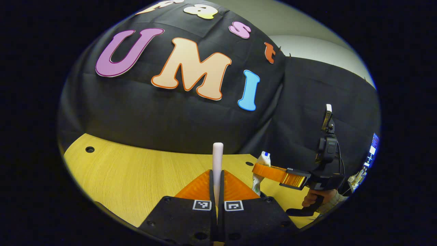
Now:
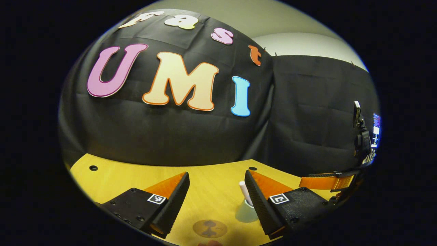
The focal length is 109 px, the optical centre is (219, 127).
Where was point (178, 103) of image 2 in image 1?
[187, 89]
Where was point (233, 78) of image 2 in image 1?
[245, 71]
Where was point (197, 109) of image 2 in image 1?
[204, 97]
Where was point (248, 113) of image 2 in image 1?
[253, 108]
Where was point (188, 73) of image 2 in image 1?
[201, 60]
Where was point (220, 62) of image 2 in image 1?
[234, 54]
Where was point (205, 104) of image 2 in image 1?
[213, 93]
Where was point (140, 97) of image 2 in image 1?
[149, 79]
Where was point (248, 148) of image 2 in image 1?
[248, 143]
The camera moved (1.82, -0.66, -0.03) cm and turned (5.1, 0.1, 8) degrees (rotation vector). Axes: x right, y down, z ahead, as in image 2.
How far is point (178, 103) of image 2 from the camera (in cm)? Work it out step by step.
In image 1: (187, 89)
Lens distortion: too large to triangulate
Estimated depth ≈ 46.6 cm
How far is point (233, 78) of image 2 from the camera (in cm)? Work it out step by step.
In image 1: (245, 71)
Lens distortion: too large to triangulate
Estimated depth ≈ 63.6 cm
